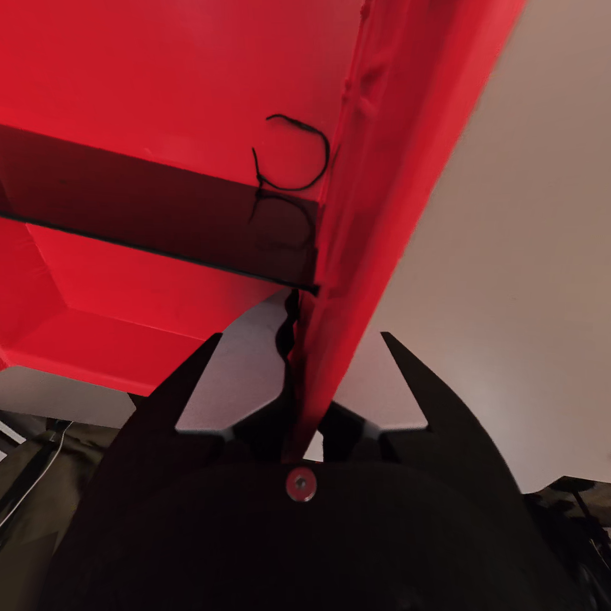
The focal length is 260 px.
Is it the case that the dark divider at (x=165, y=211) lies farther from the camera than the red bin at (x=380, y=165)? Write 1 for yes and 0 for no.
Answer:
1
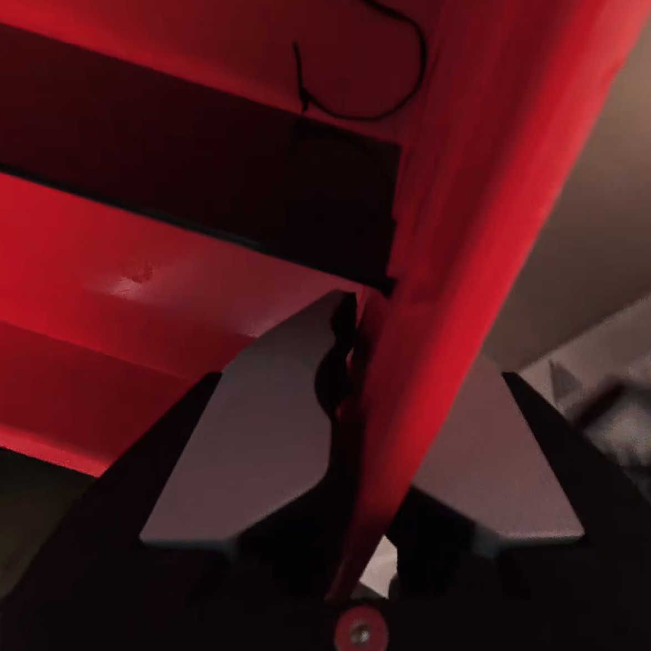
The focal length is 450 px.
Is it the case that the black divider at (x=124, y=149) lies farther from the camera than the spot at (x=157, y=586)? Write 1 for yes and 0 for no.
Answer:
1
